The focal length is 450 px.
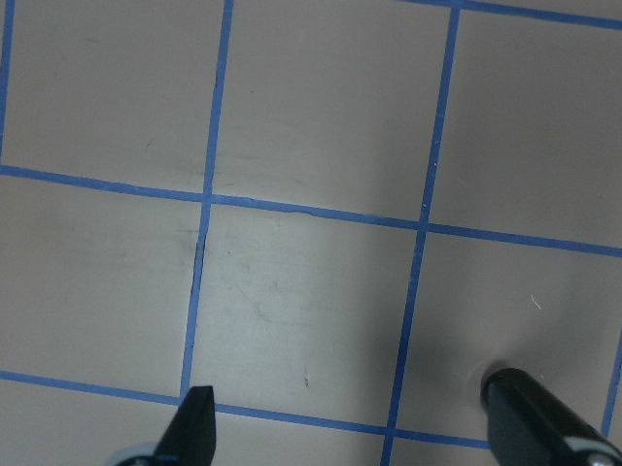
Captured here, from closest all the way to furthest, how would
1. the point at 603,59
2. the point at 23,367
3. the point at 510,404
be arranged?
1. the point at 510,404
2. the point at 603,59
3. the point at 23,367

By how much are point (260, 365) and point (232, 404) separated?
0.057 meters

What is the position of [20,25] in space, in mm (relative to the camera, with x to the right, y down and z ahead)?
(-323, -227, 489)

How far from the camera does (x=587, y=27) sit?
0.473m

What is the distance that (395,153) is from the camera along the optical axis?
0.490m

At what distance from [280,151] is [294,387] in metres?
0.268

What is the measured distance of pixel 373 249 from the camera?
49.9cm

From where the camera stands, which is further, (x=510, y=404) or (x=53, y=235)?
(x=53, y=235)

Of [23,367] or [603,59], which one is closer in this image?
[603,59]

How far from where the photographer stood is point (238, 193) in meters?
0.498

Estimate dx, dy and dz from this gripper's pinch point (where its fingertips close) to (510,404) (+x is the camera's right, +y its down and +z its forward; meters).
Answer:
(0.045, -0.009, -0.031)

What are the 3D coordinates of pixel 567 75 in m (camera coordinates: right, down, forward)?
(0.268, -0.168, 0.478)

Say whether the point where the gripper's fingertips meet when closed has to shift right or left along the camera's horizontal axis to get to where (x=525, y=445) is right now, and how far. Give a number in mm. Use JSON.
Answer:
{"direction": "right", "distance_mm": 44}

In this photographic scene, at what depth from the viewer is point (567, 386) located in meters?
0.505

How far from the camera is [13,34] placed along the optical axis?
490 millimetres

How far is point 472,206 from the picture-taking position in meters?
0.492

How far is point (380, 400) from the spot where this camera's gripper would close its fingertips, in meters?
0.381

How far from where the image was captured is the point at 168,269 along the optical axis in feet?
1.663

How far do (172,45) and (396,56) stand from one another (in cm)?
24.2

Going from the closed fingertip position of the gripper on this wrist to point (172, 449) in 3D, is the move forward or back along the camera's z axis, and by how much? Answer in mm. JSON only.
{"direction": "back", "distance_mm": 50}

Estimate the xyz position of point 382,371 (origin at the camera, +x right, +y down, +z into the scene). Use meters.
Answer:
(0.076, 0.158, 0.509)

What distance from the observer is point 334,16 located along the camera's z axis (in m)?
0.479

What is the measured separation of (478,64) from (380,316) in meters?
0.294

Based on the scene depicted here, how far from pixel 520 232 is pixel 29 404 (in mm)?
596

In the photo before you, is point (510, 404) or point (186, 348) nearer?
point (510, 404)

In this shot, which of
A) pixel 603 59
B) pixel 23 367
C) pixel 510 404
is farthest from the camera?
pixel 23 367

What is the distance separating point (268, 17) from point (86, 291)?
36.6 centimetres
